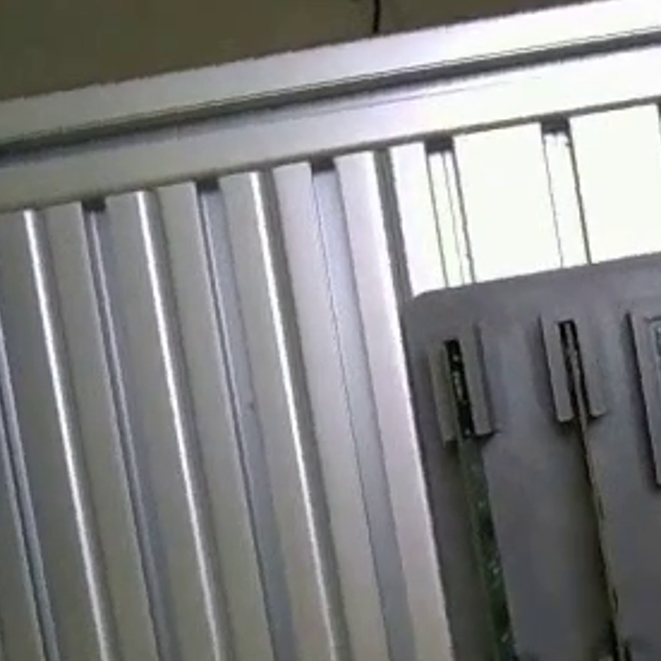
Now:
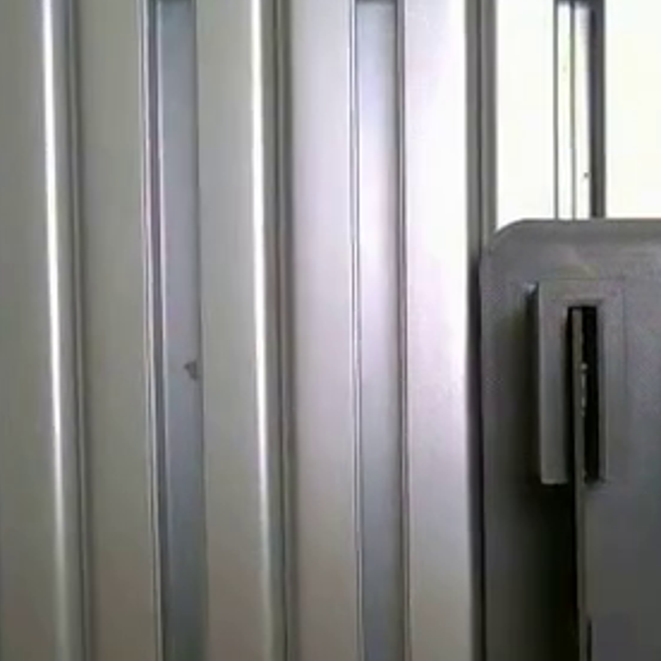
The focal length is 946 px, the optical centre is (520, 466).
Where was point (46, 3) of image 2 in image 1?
[142, 212]
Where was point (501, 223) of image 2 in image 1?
[414, 295]
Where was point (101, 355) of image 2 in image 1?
[201, 408]
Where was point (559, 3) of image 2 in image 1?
[431, 159]
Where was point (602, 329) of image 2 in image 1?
[463, 351]
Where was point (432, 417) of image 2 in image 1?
[393, 416]
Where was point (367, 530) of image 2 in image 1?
[365, 486]
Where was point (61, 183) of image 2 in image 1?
[164, 314]
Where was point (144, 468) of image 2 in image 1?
[234, 468]
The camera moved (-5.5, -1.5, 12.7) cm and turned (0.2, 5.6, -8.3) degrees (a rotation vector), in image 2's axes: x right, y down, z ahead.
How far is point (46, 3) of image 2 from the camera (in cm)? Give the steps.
Same point in image 1: (142, 212)
Lens distortion: too large to triangulate
Estimated depth ≈ 18.3 cm
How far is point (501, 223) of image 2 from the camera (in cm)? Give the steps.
Same point in image 1: (414, 295)
Lens distortion: small
Corrected for the turn = (414, 295) rotated by (-0.2, -5.6, 8.3) degrees = (346, 275)
Shift in x = 346 − 501 = -155 px
Pixels from centre = 346 − 520 = -174 px
Depth = (focal length × move right − pixels from centre × move ahead) / shift = (946 × (-5.5) − (-174) × 12.7) / (-155) = (-5203 − (-2209.8)) / (-155) = -2993.2 / (-155) = 19.3 cm
